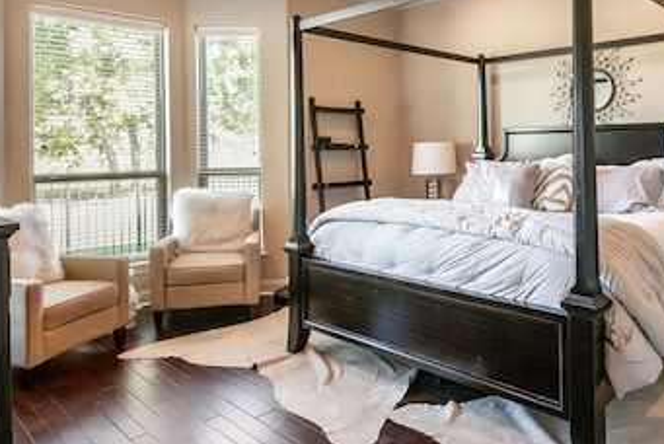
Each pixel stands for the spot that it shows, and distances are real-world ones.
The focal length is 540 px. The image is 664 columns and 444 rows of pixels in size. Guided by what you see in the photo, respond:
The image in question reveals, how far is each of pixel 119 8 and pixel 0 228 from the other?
3338 mm

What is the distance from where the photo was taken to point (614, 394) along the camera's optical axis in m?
2.20

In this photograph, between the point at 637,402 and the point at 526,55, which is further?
the point at 526,55

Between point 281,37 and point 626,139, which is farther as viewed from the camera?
point 281,37

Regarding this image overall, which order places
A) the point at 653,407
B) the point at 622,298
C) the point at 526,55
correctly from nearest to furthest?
the point at 622,298 < the point at 653,407 < the point at 526,55

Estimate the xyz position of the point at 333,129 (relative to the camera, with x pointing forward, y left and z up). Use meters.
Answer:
(5.28, -0.03, 0.92)

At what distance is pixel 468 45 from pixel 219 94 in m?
2.38

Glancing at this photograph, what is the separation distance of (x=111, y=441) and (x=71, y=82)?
9.53 ft

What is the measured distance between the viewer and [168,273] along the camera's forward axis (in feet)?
13.8

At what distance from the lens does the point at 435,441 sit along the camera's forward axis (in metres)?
2.52

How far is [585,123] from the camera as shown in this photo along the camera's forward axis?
1996 millimetres

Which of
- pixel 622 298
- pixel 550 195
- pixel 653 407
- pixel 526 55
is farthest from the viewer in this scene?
pixel 526 55

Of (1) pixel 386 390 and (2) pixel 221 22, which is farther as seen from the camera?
(2) pixel 221 22

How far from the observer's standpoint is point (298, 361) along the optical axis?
3534 millimetres

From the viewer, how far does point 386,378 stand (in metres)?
3.18

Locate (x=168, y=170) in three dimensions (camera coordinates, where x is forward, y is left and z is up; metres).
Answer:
(4.96, 1.39, 0.48)

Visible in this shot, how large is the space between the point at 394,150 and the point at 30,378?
3638 mm

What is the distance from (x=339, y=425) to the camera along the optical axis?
2.73 m

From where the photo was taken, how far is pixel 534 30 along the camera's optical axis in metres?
4.43

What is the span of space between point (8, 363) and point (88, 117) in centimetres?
314

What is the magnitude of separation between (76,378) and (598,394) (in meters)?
2.86

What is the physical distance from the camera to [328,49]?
5.13 meters

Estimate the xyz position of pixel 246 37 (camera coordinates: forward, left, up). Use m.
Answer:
(4.94, 0.77, 1.69)
